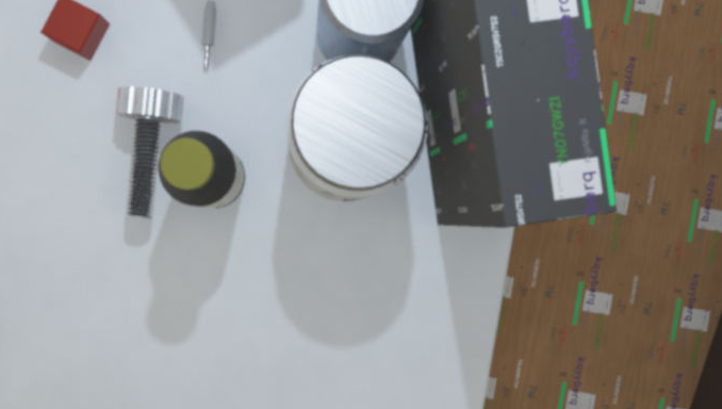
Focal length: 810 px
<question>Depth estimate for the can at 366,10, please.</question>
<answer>50.6 centimeters</answer>
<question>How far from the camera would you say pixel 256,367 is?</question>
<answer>61.8 centimeters</answer>
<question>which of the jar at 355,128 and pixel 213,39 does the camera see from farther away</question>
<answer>pixel 213,39</answer>
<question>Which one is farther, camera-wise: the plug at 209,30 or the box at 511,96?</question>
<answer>the plug</answer>
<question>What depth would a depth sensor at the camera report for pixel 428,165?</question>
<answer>63.0 centimeters</answer>
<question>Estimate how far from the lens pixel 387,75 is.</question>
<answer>47.8 centimeters</answer>
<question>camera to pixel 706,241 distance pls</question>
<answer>140.9 centimeters</answer>
